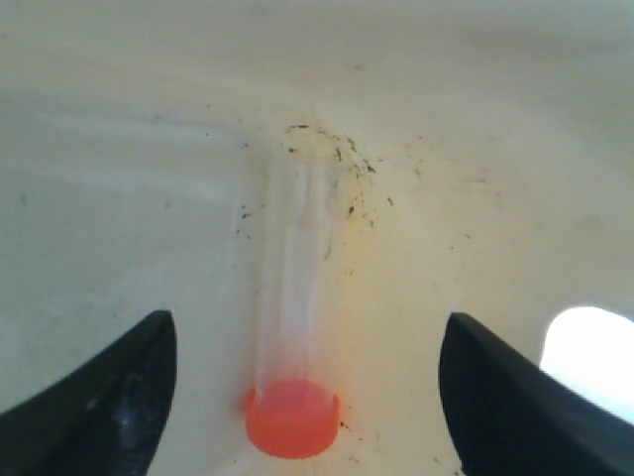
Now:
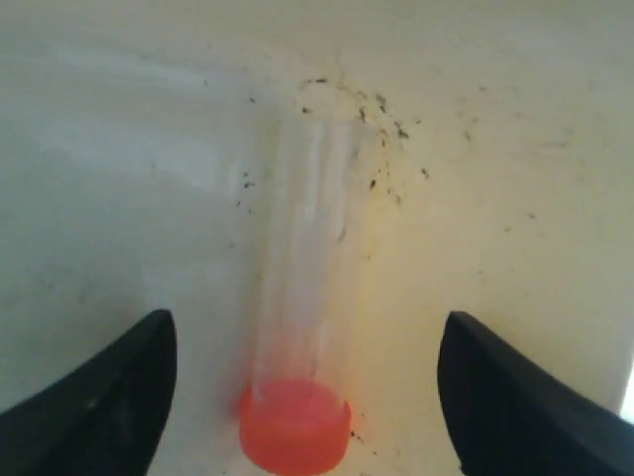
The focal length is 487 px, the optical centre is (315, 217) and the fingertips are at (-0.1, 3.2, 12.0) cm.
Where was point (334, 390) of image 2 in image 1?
[325, 387]
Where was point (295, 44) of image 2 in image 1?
[279, 99]
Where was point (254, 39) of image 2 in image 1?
[245, 97]
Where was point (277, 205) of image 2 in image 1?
[271, 231]
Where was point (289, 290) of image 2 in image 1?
[284, 302]
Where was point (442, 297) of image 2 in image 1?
[410, 305]
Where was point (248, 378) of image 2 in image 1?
[251, 380]
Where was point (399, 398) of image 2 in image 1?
[379, 390]
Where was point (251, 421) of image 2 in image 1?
[255, 417]
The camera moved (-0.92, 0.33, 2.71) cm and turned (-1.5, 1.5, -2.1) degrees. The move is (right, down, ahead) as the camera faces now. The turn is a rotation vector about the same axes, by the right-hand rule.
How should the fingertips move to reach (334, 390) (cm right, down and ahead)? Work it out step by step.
Same point in image 1: (325, 387)
Lens distortion: small
Corrected for the turn = (325, 387) rotated by (1.5, -1.5, 2.1) degrees = (306, 373)
Shift in x = 306 - 334 = -28 px
Pixels from centre = 306 - 315 = -9 px
Depth = (focal length × move right - pixels from centre × move ahead) / shift = (487 × (-0.92) - (-9) × 2.71) / (-28) = (-448.04 - (-24.39)) / (-28) = -423.65 / (-28) = 15.1 cm
Right of the camera = (x - centre x) × depth / focal length = (334 - 315) × 15.1 / 487 = 0.6 cm
Down from the camera = (y - centre y) × depth / focal length = (390 - 217) × 15.1 / 487 = 5.4 cm
Offset = (right, down, depth) - fingertips = (0.6, 5.4, 15.1) - (-0.1, 3.2, 12.0) = (0.7, 2.2, 3.1) cm
Is that point where the fingertips would close? no
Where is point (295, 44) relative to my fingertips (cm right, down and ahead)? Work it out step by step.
Same point in image 1: (279, 99)
Lens distortion: small
Corrected for the turn = (279, 99) rotated by (1.5, -1.5, 2.1) degrees = (270, 84)
Shift in y = 84 - 44 = 40 px
Pixels from centre = 84 - 217 = -133 px
Depth = (focal length × move down - pixels from centre × move ahead) / shift = (487 × 0.33 - (-133) × 2.71) / 40 = (160.71 - (-360.43)) / 40 = 521.14 / 40 = 13.0 cm
Right of the camera = (x - centre x) × depth / focal length = (295 - 315) × 13.0 / 487 = -0.5 cm
Down from the camera = (y - centre y) × depth / focal length = (44 - 217) × 13.0 / 487 = -4.6 cm
Offset = (right, down, depth) - fingertips = (-0.5, -4.6, 13.0) - (-0.1, 3.2, 12.0) = (-0.4, -7.8, 1.0) cm
Is that point where the fingertips would close? no
